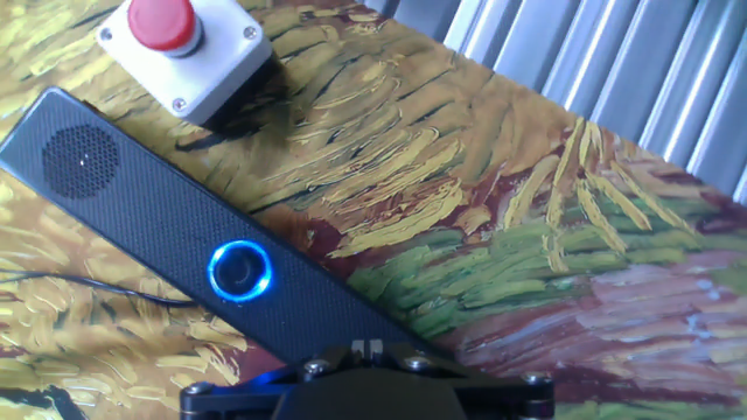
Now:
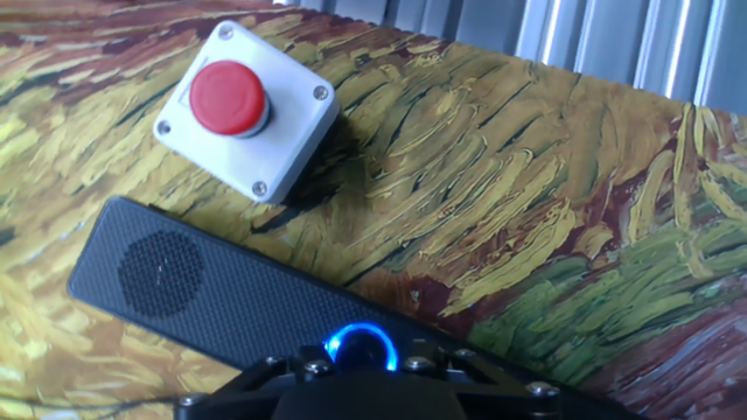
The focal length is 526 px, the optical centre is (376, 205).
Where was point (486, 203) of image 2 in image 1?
[389, 168]
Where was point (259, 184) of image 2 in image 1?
[180, 101]
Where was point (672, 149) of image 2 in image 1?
[559, 155]
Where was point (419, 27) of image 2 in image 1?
out of view
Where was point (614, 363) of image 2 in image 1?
[466, 327]
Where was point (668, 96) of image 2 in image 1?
[566, 107]
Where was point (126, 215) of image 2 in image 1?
[59, 104]
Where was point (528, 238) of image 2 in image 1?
[418, 206]
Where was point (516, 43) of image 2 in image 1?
[445, 33]
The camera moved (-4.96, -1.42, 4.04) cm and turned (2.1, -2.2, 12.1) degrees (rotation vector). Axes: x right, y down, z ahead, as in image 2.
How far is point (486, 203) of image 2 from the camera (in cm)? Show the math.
In image 1: (389, 168)
Lens distortion: small
With the camera's turn undone = (389, 168) rotated by (-2.1, 2.2, -12.1) degrees = (403, 183)
Shift in x = 403 - 486 = -83 px
Pixels from centre = 403 - 376 = 27 px
Depth = (focal length · move right - pixels from centre · move ahead) / shift = (526 · (-4.96) - 27 · 4.04) / (-83) = (-2608.96 - 109.08) / (-83) = -2718.04 / (-83) = 32.7 cm
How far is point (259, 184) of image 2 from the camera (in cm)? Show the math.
In image 1: (180, 101)
Lens distortion: small
With the camera's turn undone = (180, 101) rotated by (-2.1, 2.2, -12.1) degrees = (188, 162)
Shift in x = 188 - 259 = -71 px
Pixels from centre = 188 - 376 = -188 px
Depth = (focal length · move right - pixels from centre · move ahead) / shift = (526 · (-4.96) - (-188) · 4.04) / (-71) = (-2608.96 - (-759.52)) / (-71) = -1849.44 / (-71) = 26.0 cm
